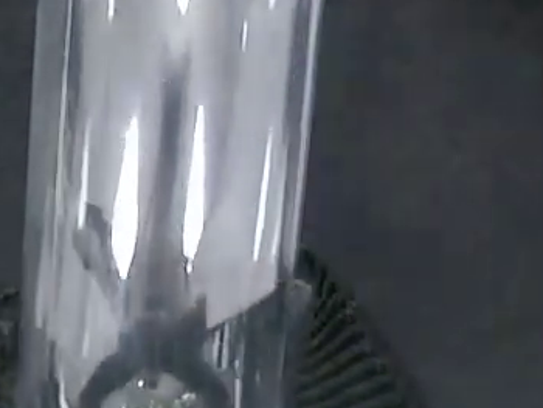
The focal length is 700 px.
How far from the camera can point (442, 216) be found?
0.544ft

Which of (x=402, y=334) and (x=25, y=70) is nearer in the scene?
(x=25, y=70)

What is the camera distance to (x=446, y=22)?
144 millimetres

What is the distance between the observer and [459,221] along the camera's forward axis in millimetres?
168

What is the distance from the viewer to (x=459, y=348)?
18.7 centimetres

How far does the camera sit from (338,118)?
14.8 cm

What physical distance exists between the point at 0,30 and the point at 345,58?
67 millimetres

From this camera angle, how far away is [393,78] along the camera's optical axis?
14.7cm

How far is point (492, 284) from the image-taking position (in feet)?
0.587

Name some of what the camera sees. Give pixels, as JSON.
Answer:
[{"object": "clear bottle", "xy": [171, 126]}]

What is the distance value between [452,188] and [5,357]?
0.337 feet

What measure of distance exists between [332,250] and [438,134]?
34 millimetres

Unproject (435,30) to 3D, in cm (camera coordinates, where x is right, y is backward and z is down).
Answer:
(3.2, -14.4, -3.4)

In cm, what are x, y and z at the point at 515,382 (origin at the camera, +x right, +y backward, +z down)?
(6.4, -19.7, 4.7)

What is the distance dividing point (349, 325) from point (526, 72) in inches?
2.89

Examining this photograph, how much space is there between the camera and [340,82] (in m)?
0.145
